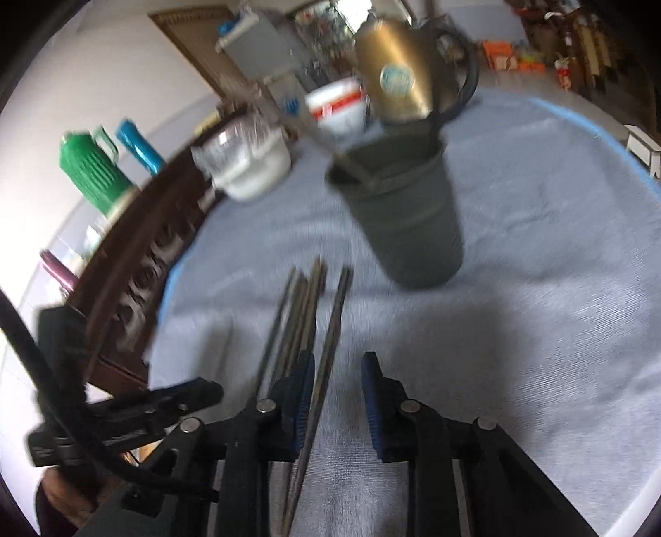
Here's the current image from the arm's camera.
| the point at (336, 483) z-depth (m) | 0.136 |
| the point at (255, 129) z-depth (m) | 0.395 |
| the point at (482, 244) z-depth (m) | 0.181 |
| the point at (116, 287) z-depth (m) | 0.384 |
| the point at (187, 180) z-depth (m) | 0.546 |
